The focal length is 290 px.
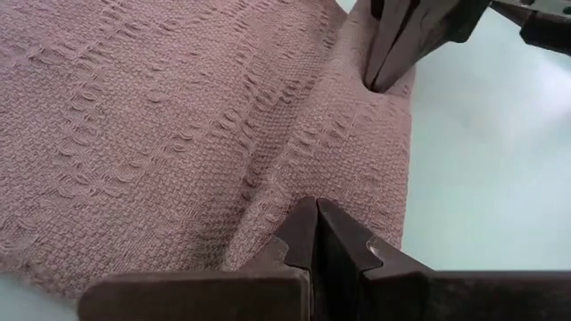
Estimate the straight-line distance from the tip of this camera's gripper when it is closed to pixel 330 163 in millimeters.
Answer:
21

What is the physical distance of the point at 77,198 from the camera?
0.352 feet

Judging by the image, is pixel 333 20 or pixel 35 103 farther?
pixel 333 20

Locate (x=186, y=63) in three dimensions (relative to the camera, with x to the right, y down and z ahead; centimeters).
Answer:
(-5.0, -4.9, 14.3)

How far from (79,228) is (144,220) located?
22mm

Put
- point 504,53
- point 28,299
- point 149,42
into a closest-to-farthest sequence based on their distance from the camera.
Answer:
point 28,299
point 149,42
point 504,53

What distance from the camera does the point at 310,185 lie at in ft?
0.36

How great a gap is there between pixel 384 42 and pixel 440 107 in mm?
59

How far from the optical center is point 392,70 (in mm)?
141

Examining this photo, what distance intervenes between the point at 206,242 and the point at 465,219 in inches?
4.89

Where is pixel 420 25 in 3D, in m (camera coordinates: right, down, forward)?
(0.067, -0.070, 0.145)

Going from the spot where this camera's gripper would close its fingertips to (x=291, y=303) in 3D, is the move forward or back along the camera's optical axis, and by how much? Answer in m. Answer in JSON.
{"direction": "back", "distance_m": 0.073}

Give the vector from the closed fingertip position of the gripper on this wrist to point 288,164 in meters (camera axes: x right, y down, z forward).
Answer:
(-0.010, -0.019, 0.002)

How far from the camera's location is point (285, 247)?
68mm

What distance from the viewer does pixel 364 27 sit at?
160 mm

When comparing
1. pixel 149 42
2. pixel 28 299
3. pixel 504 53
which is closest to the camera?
pixel 28 299

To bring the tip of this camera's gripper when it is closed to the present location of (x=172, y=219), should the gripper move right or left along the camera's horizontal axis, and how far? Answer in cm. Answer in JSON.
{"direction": "left", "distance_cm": 5.5}

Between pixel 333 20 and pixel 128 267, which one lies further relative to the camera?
pixel 333 20

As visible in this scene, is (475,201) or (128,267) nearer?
(128,267)

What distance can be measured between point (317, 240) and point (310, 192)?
2.8 centimetres

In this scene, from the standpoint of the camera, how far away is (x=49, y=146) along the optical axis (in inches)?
4.45

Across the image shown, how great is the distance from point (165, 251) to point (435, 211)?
123mm

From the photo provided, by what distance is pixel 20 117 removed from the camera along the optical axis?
0.12 metres

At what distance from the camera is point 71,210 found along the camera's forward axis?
0.10 metres

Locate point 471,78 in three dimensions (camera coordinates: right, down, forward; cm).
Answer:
(12.6, -5.8, 19.6)

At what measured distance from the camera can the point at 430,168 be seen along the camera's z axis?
0.15 m
